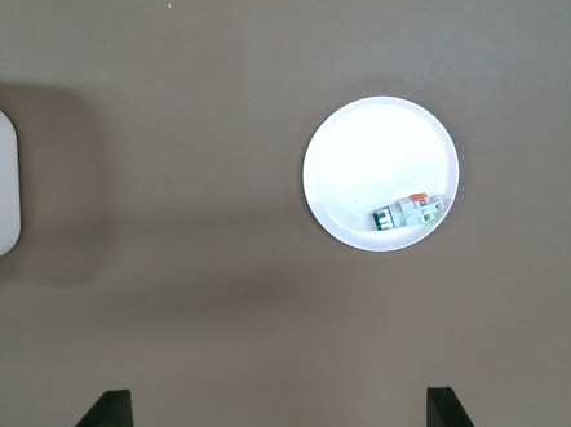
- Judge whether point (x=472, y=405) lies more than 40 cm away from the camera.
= Yes
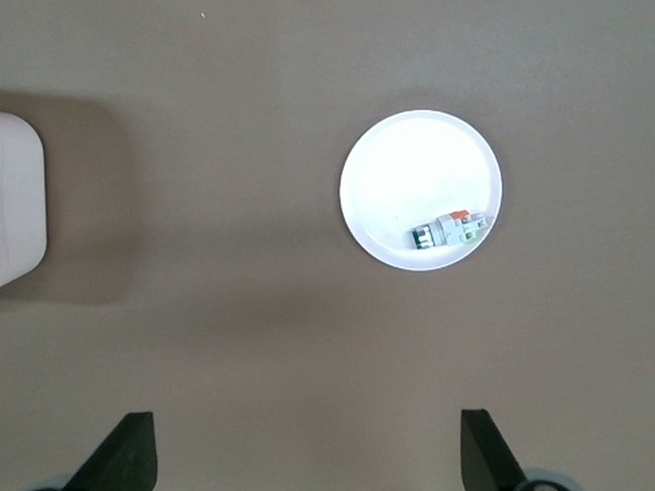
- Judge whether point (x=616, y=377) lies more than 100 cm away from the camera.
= No
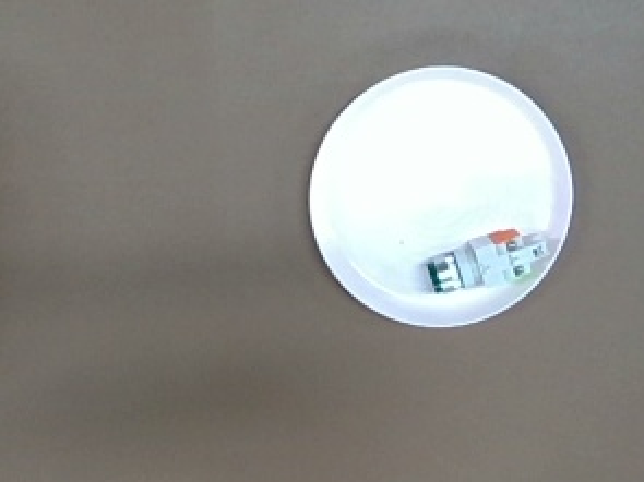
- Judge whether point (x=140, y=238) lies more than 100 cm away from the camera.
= No
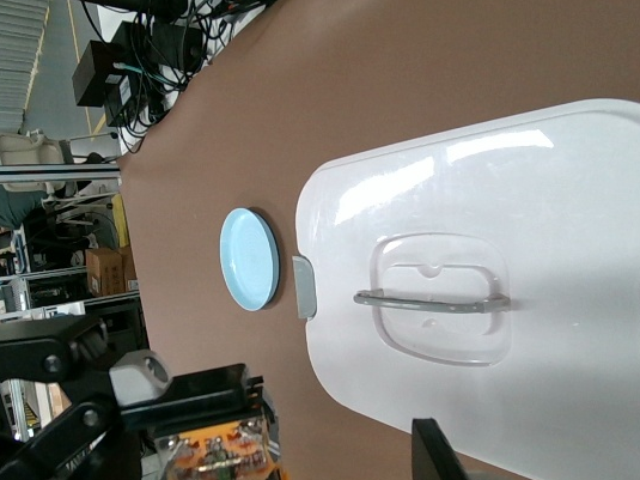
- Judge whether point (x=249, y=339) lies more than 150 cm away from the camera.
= No
